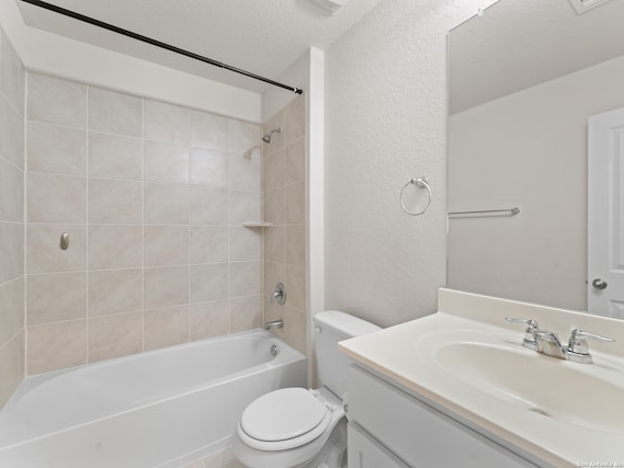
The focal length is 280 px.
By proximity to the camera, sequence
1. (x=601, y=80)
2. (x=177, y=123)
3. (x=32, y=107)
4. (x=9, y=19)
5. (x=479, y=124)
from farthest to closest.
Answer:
(x=177, y=123), (x=32, y=107), (x=9, y=19), (x=479, y=124), (x=601, y=80)

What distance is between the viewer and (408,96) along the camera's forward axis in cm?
122

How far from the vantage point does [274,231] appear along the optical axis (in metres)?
2.19

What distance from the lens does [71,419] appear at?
4.88ft

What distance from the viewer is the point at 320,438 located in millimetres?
1139

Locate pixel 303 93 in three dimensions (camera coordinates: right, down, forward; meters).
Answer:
(-0.05, -0.90, 1.78)

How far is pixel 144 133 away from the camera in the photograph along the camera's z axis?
6.28 feet

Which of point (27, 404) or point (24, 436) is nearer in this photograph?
point (24, 436)

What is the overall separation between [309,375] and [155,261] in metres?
1.30

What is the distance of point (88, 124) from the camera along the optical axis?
175 centimetres

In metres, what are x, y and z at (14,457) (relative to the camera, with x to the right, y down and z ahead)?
(-1.14, 0.86, 1.10)

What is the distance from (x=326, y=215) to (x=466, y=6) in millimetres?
1134

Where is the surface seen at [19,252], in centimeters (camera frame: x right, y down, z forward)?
(-156, 10, 153)

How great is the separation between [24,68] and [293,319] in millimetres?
2118

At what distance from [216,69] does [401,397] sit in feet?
7.17

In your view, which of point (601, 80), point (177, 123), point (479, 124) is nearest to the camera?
point (601, 80)

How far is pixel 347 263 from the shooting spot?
157cm

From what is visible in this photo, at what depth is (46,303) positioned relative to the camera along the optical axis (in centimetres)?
166

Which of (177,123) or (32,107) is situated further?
(177,123)

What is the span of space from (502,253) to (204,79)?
221 centimetres

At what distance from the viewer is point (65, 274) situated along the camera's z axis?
1.70 meters

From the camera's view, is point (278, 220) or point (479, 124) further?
point (278, 220)

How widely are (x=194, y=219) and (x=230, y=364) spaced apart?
112cm
